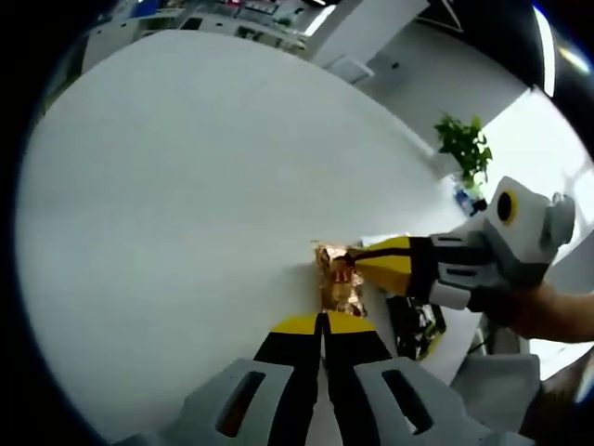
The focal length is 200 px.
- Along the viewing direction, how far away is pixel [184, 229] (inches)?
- approx. 4 in
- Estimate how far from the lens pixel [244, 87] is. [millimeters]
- approx. 244 mm
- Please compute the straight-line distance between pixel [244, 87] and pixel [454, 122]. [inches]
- approx. 38 in
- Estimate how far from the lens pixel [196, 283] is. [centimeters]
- approx. 10 cm
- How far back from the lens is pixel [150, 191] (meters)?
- approx. 0.10 m
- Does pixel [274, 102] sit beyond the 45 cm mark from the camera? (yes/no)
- no
